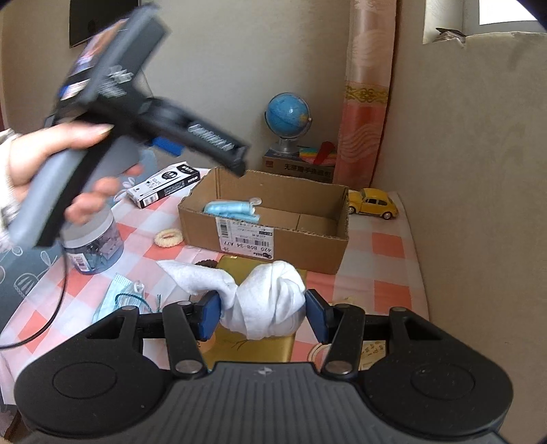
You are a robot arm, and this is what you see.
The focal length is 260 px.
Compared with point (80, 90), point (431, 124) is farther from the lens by 25.3 cm.
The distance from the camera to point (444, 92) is 29.6 cm.
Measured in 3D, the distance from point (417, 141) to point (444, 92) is 14.5 cm.
